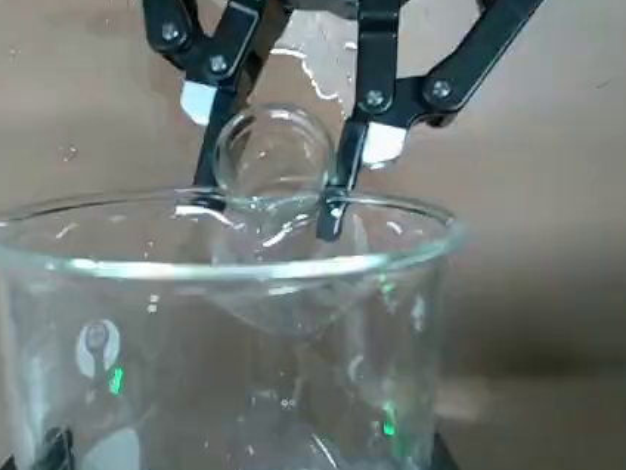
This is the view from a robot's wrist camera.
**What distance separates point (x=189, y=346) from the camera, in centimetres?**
Looks like 19.5 centimetres.

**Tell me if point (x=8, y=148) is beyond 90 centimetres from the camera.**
No

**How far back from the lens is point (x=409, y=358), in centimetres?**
Roughly 27.3 centimetres.

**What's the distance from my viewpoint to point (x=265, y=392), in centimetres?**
It's about 20.9 centimetres away.

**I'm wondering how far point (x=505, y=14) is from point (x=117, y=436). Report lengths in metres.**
Estimated: 0.167 metres.

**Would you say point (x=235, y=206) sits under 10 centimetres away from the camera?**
No

